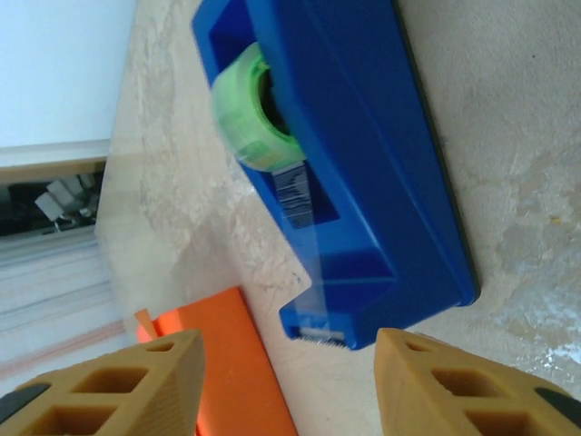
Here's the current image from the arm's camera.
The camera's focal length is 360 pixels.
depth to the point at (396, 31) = 5.5 in
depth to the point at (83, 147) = 27.6 in
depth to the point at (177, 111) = 13.7 in
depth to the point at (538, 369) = 5.4 in
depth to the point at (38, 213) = 125.0 in
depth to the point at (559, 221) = 4.8 in
